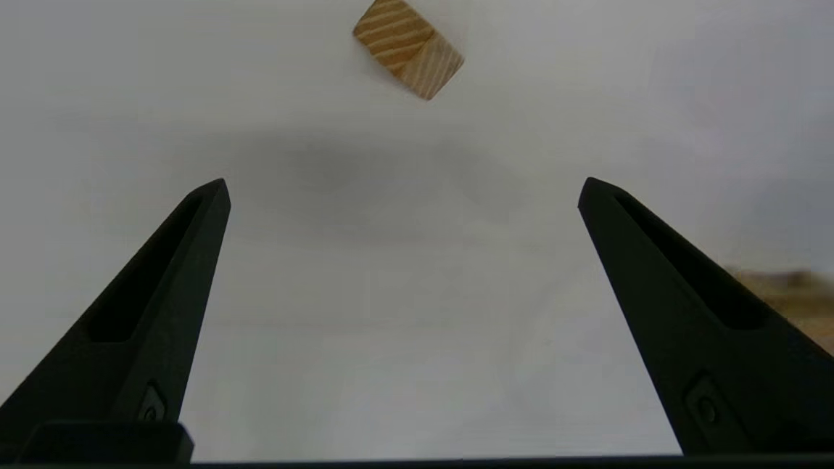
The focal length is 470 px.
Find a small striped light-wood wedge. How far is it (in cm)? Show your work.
Position in the image: (403, 41)
Edge pixels: (367, 10), (447, 81)
Size in pixels = √((447 - 367)² + (81 - 10)²) = 107 px
Real size ≈ 4.7 cm
Depth = focal length × real size / size in pixels = 470 × 4.7 / 107 = 20.6 cm
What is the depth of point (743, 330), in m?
0.079
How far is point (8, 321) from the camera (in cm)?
26.6
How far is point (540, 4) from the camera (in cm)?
20.7
